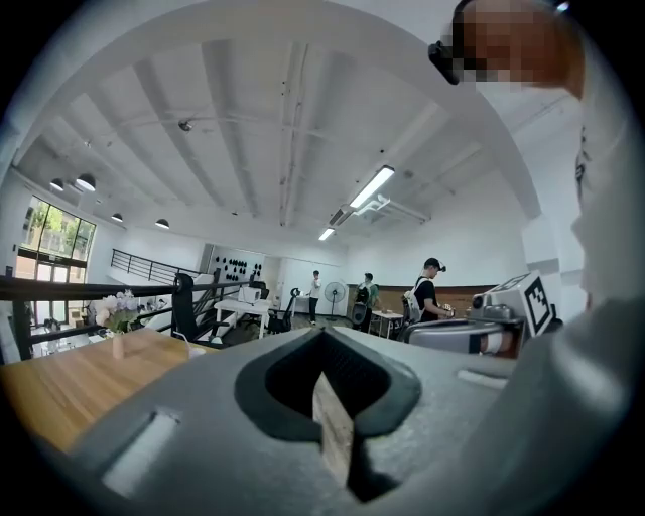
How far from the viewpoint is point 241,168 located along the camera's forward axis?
329.0 centimetres

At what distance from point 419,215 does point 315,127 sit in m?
2.54

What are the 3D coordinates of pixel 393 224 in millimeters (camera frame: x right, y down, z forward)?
(2039, -872, 4026)

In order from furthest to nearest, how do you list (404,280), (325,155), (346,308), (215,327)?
(346,308) → (404,280) → (325,155) → (215,327)

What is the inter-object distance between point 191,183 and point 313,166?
439.2cm

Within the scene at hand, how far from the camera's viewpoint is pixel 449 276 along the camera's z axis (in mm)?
2283

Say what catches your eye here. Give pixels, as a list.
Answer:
- tabletop (59,389)

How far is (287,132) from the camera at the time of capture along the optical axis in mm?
2014

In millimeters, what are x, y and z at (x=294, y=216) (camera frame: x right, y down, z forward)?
(-970, -1427, 5443)

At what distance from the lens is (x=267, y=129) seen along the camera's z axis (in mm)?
2159

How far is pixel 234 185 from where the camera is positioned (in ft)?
13.68

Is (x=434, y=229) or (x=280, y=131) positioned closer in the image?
(x=280, y=131)

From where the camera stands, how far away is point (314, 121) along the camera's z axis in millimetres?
1850

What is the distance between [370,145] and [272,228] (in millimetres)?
4905

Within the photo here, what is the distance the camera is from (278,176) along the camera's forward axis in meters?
3.19

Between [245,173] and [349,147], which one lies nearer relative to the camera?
[349,147]

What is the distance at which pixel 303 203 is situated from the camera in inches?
174.54

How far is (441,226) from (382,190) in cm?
140.6
